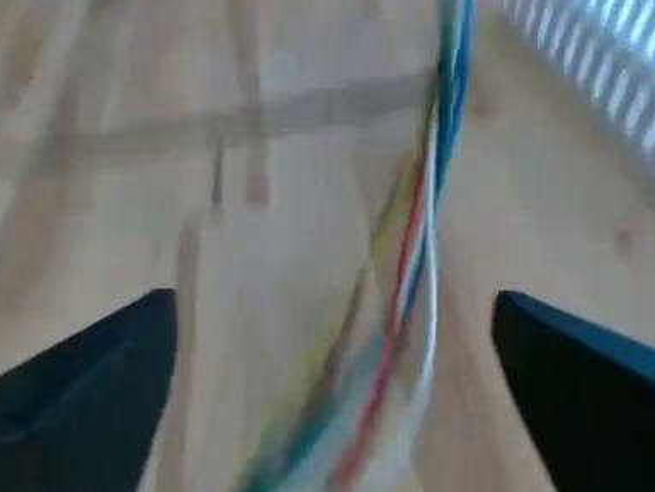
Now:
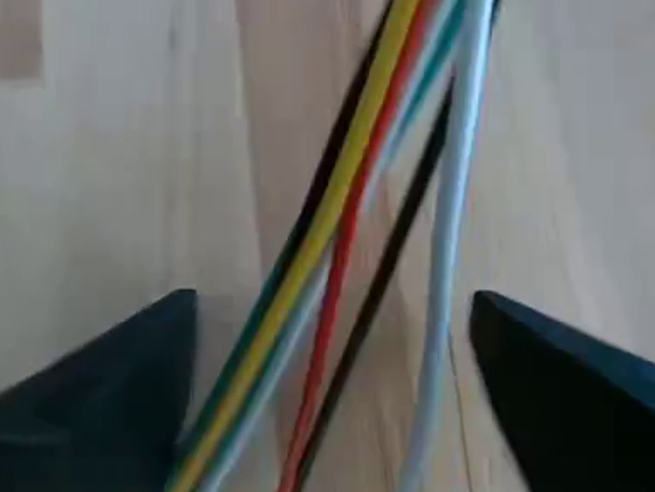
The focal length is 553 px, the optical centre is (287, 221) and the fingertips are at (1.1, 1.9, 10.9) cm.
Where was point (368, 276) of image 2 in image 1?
[410, 280]
